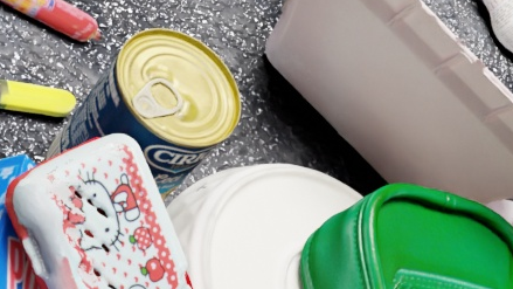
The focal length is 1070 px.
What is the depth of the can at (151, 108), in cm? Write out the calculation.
Opposite edges: (150, 29), (55, 155)
Real size ~ 9.1 cm
Apparent size = sqrt((150 - 55)**2 + (155 - 29)**2) = 158 px
Depth = focal length * real size / apparent size = 1070 * 9.1 / 158 = 61.6 cm
